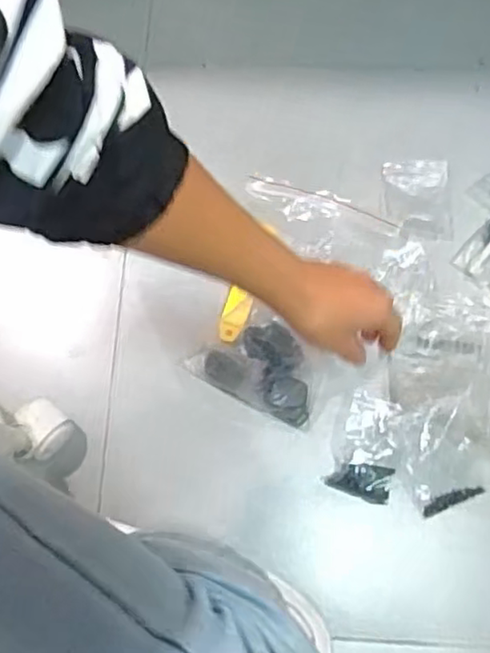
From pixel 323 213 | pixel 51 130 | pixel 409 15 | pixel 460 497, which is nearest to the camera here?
pixel 51 130

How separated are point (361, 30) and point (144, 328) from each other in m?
0.43

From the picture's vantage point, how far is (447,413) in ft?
1.95

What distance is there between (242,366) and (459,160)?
0.33m

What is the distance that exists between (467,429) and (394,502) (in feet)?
0.31

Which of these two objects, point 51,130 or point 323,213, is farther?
point 323,213

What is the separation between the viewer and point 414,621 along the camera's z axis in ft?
1.90

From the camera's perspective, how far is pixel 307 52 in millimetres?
736

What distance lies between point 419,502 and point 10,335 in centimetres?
43.2

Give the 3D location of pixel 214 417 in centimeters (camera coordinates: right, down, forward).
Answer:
(-3.0, 8.6, 62.9)

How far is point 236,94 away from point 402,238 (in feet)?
0.86

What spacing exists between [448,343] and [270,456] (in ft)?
0.68

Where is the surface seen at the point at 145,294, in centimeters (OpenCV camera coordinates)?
(-10.2, -3.4, 65.1)

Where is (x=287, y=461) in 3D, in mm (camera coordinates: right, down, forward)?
(39, 125, 618)

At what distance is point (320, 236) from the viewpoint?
54.5 cm

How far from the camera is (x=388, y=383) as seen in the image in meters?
0.63

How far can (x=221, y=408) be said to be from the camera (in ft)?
2.06

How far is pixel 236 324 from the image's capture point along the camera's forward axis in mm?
644

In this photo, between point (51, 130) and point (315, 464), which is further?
point (315, 464)

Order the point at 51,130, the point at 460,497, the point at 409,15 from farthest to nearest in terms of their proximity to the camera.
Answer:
the point at 409,15, the point at 460,497, the point at 51,130

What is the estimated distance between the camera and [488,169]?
27.09 inches

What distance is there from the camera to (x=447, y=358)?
0.64 meters

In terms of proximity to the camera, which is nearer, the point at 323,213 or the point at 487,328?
the point at 323,213
